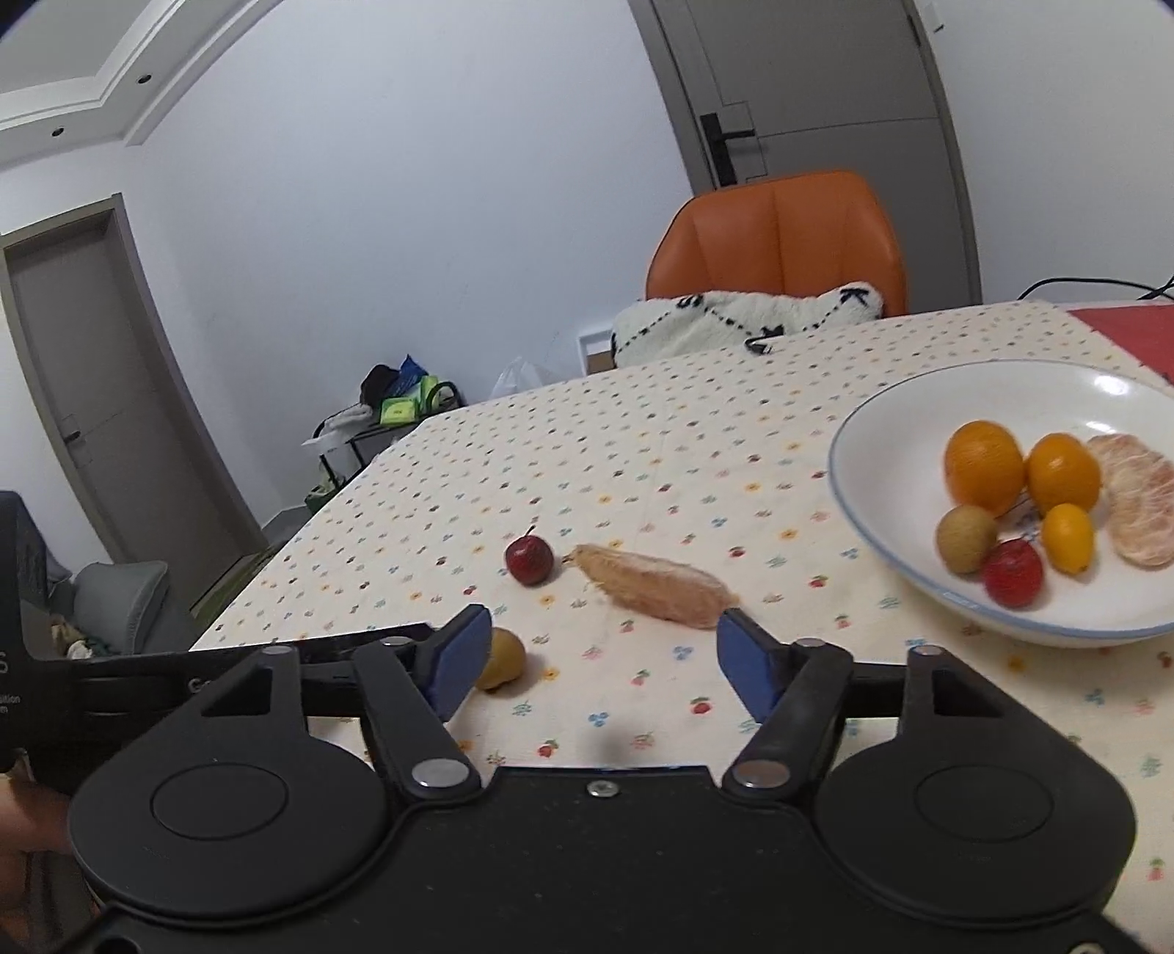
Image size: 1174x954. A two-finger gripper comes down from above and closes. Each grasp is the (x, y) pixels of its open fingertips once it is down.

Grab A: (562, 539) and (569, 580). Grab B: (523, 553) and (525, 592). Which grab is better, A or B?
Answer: B

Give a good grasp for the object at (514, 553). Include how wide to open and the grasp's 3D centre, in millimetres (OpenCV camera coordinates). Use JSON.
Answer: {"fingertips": [[500, 587], [566, 550]], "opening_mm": 40, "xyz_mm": [-36, 44, 280]}

